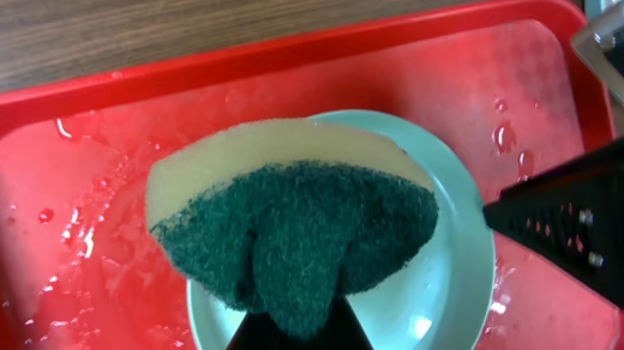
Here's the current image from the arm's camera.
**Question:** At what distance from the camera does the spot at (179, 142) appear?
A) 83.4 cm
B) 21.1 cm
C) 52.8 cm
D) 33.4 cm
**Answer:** B

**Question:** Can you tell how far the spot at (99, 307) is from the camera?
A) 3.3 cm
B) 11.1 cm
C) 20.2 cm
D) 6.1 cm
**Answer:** C

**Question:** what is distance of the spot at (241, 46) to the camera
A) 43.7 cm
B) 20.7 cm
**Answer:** B

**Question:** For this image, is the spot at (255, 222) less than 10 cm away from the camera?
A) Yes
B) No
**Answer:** A

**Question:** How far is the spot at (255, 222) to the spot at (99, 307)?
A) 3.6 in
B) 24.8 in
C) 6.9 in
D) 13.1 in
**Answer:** C

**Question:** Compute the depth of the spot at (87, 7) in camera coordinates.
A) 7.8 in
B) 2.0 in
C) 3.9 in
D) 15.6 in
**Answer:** A

